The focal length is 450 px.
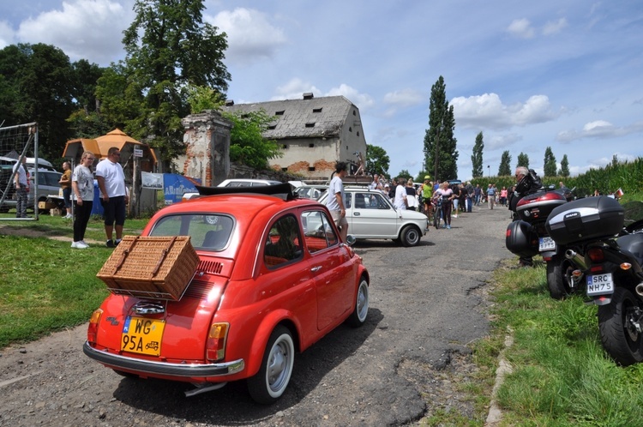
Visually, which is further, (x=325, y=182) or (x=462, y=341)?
(x=325, y=182)

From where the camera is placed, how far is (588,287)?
13.1ft

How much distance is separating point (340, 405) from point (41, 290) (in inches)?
194

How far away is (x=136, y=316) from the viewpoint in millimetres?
3377

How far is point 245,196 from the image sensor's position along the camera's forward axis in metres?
4.48

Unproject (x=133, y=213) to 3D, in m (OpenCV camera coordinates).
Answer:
(-6.78, -0.02, 16.19)

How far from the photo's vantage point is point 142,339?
3293 millimetres

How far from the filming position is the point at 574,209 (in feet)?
14.1

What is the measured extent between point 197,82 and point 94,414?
99.1 feet

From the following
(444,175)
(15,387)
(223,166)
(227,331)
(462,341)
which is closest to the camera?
(227,331)

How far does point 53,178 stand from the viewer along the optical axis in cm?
1931

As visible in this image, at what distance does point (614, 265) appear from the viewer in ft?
13.1

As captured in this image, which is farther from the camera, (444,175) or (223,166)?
(444,175)

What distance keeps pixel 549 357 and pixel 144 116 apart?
1151 inches

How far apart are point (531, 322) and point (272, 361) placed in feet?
11.0

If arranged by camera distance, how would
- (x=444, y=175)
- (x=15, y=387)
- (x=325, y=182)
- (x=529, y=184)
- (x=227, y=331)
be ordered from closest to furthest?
(x=227, y=331) → (x=15, y=387) → (x=529, y=184) → (x=325, y=182) → (x=444, y=175)

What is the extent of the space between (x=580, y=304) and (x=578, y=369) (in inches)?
82.8

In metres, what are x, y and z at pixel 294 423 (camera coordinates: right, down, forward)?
(-0.19, 1.52, 3.24)

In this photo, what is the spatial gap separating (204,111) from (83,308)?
9.81m

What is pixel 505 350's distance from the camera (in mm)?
4582

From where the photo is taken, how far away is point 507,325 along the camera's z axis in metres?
5.43

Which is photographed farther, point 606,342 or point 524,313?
point 524,313

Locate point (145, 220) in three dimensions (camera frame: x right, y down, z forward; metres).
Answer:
(-6.08, 0.25, 15.48)
